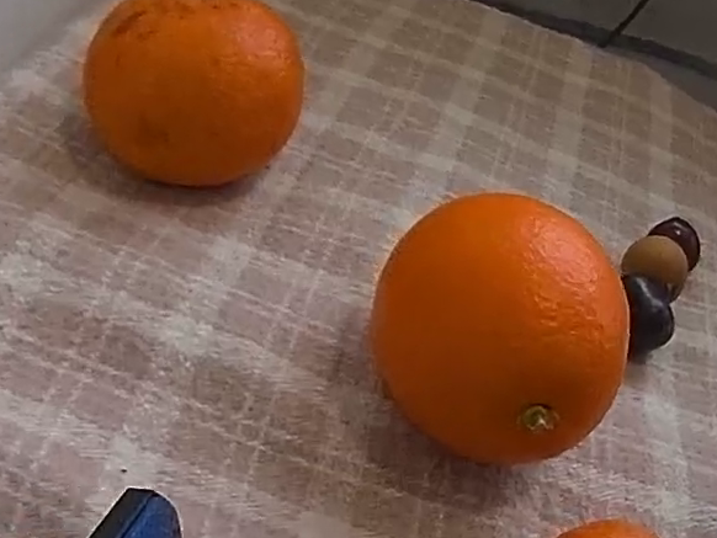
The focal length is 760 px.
**From this view, does the large orange at (x=495, y=314) appear narrower than 10 centimetres?**
Yes

**To be horizontally centred in the wrist-camera photo, does the large orange at (x=495, y=314) need to move right or left?**
Left

